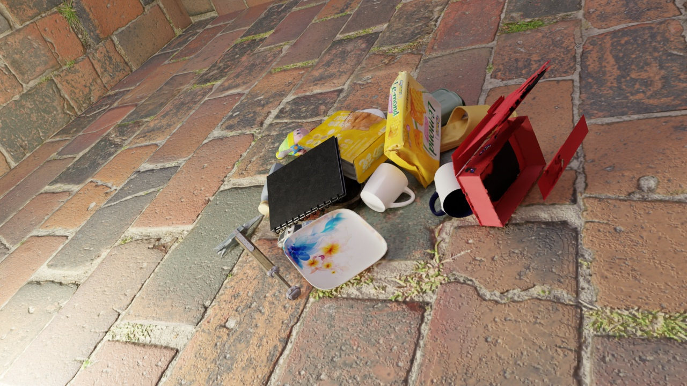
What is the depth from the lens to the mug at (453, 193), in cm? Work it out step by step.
Edge pixels: (451, 162), (451, 216)
Physical size parallel to the image plane ≈ 11.7 cm
Size in the image = 216 − 162 = 54 px
Focal length ≈ 490 px
Distance from the camera = focal length × physical size ÷ size in the image = 490 × 11.7 ÷ 54 = 106.2 cm
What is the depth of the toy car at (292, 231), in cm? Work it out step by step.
Edge pixels: (280, 248), (312, 219)
Physical size parallel to the image plane ≈ 10.0 cm
Size in the image = √((312 − 280)² + (248 − 219)²) = 43 px
Distance from the camera = focal length × physical size ÷ size in the image = 490 × 10.0 ÷ 43 = 114.0 cm
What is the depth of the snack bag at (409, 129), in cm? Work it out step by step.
Edge pixels: (401, 71), (426, 187)
Physical size parallel to the image plane ≈ 27.7 cm
Size in the image = √((426 − 401)² + (187 − 71)²) = 119 px
Distance from the camera = focal length × physical size ÷ size in the image = 490 × 27.7 ÷ 119 = 114.1 cm
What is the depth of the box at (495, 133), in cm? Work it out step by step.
Edge pixels: (549, 60), (455, 178)
Physical size parallel to the image plane ≈ 28.8 cm
Size in the image = √((549 − 455)² + (178 − 60)²) = 151 px
Distance from the camera = focal length × physical size ÷ size in the image = 490 × 28.8 ÷ 151 = 93.5 cm
